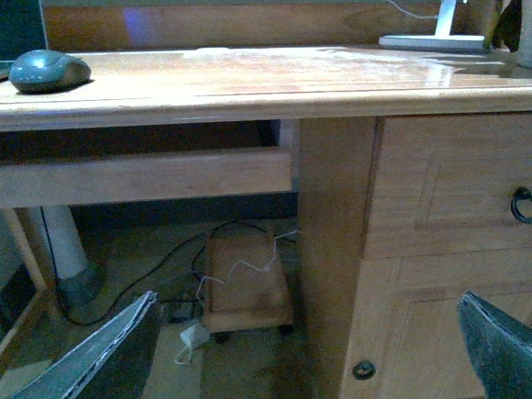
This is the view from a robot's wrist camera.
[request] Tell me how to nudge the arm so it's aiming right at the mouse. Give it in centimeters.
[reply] 25.9 centimetres left and 1.8 centimetres up
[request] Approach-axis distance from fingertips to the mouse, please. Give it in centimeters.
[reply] 34.0 centimetres
